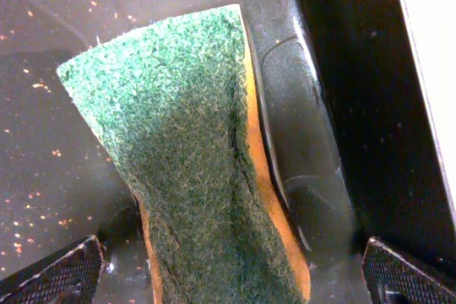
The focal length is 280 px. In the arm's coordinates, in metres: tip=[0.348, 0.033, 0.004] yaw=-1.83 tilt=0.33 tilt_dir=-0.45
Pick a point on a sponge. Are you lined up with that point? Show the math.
Sponge: at (160, 85)
Where the gripper would land: (230, 251)
Error right in the picture: about -0.022 m
Error up in the picture: about 0.055 m
Picture right, in the arm's axes = (cos(yaw), sin(yaw)) = (cos(-1.83), sin(-1.83)) = (-0.256, -0.967)
Picture up, in the arm's axes = (-sin(yaw), cos(yaw)) = (0.967, -0.256)
Move = error right * picture right + error up * picture up = -0.022 * (-0.256, -0.967) + 0.055 * (0.967, -0.256) = (0.059, 0.007) m
New position = tip + move = (0.348, 0.033) + (0.059, 0.007) = (0.407, 0.040) m
Length of the move = sqrt(0.059^2 + 0.007^2) = 0.059 m
Lined up (within 0.02 m)? 0.059 >= 0.02, so no
